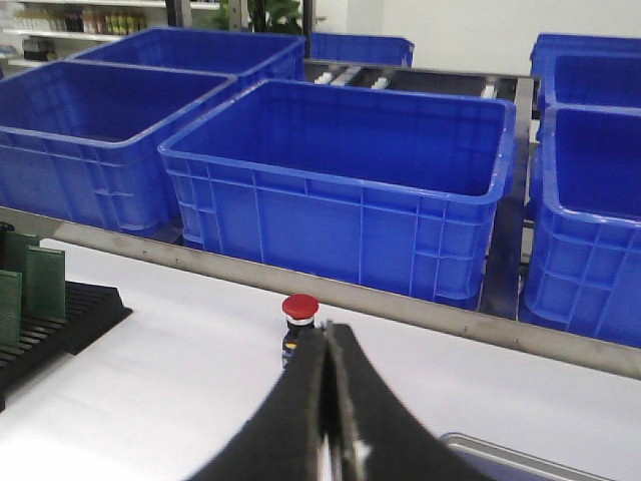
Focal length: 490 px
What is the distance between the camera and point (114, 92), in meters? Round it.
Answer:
1.01 meters
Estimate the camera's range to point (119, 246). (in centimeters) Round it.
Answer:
75 centimeters
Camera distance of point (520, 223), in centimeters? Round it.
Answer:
74 centimeters
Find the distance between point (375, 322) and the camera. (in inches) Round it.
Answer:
24 inches
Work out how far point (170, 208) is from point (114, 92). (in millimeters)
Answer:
383 millimeters
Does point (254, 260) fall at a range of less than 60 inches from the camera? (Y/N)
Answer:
Y
